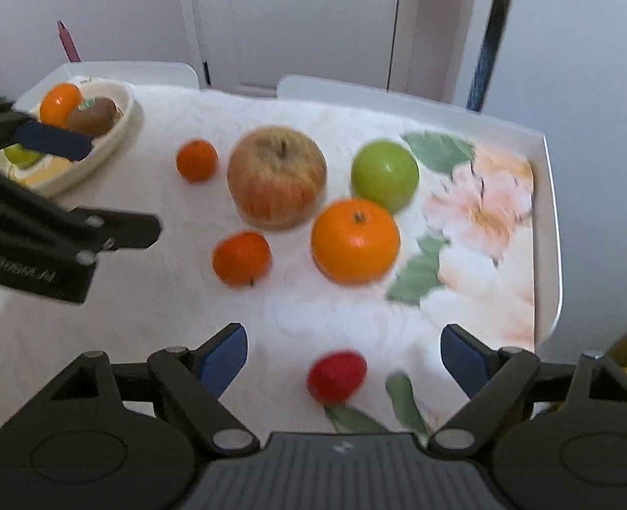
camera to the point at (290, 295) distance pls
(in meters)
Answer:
Roughly 0.247 m.
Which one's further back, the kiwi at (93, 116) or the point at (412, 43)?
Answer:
The farther one is the point at (412, 43).
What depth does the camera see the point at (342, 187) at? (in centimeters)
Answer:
Depth: 30.5 cm.
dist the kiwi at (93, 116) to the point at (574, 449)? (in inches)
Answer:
That's roughly 17.3 in.
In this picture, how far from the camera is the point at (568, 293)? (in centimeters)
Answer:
Looks like 55.8 cm.
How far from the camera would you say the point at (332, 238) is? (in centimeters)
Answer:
I'd estimate 23.1 cm.
